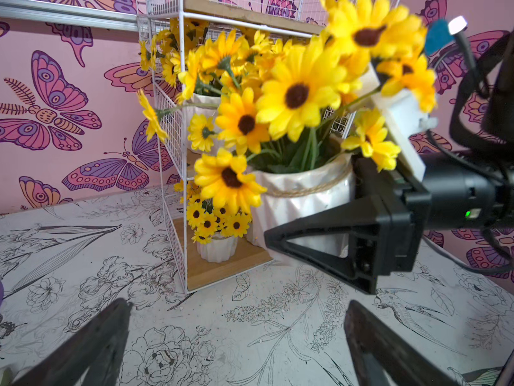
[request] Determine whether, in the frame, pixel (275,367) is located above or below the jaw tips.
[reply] Below
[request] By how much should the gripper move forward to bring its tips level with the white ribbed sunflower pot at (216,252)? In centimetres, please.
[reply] Approximately 28.0 cm
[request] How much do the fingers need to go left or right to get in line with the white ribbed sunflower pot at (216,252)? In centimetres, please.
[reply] Left: 4.4 cm
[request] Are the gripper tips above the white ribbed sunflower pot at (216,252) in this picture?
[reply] No
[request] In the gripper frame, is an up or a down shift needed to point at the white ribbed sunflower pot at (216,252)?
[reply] Down
